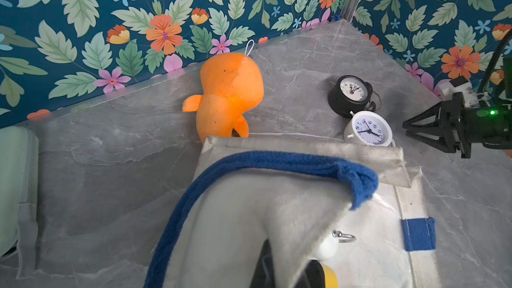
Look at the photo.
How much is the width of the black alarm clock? About 4.0 inches.
